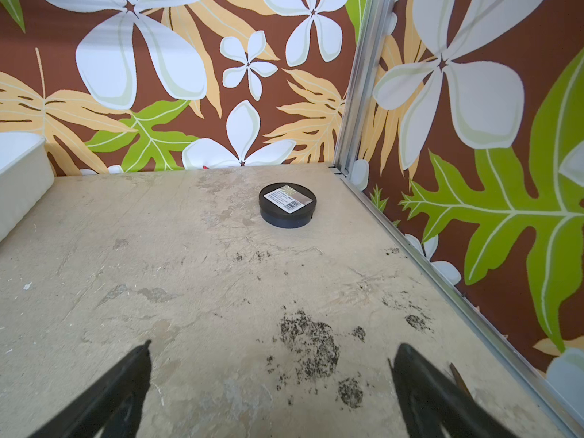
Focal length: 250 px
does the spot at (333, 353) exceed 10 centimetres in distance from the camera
Yes.

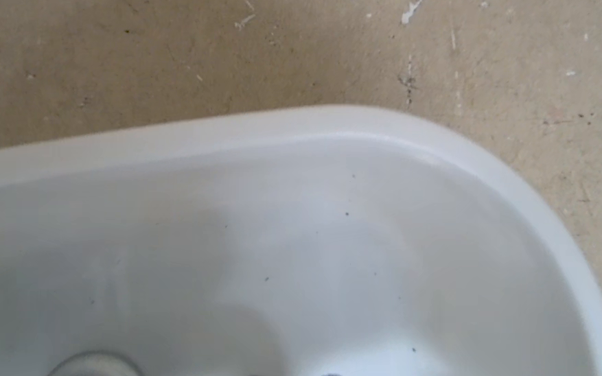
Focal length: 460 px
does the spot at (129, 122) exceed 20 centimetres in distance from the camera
No.

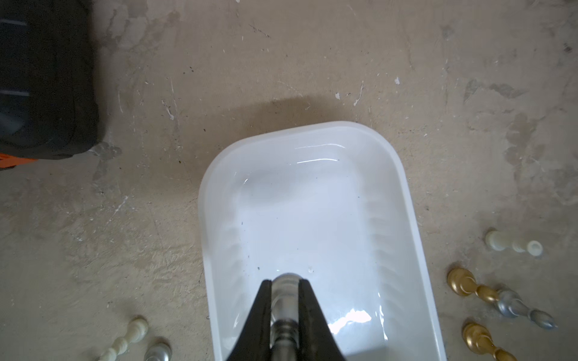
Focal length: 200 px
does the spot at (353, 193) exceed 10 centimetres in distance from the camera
Yes.

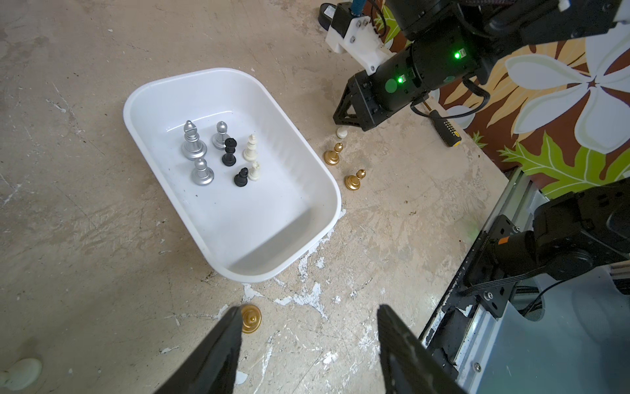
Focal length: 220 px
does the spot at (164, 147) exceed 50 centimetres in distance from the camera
No.

